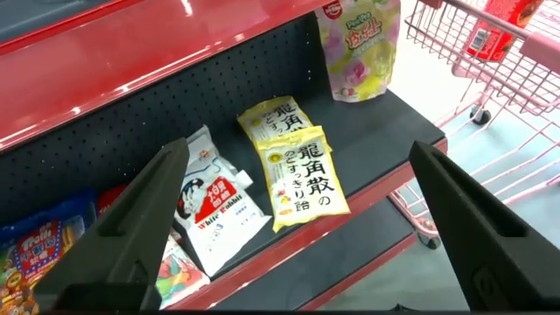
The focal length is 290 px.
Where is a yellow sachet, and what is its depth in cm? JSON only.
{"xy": [306, 193], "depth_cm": 49.7}
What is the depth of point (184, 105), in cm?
55.7
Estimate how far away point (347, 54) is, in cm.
56.0
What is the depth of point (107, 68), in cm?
14.6
